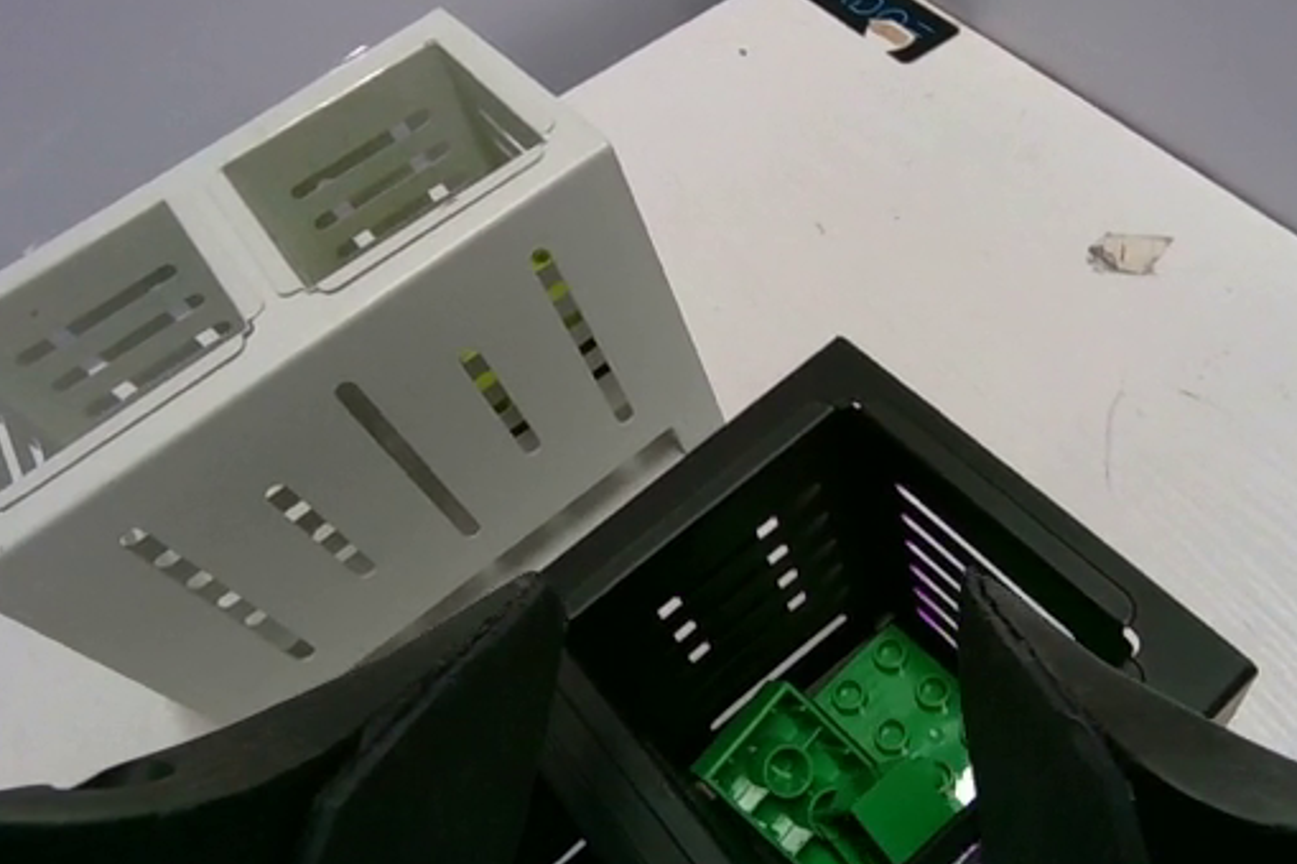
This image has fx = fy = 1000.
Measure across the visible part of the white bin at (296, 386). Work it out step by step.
Physical size ≈ 15.1 cm
Opposite edges: (173, 170), (434, 602)
Size in pixels = √((434 − 173)² + (602 − 170)²) = 505 px
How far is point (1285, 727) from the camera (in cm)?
28.3
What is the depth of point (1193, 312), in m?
0.365
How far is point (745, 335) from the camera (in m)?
0.396
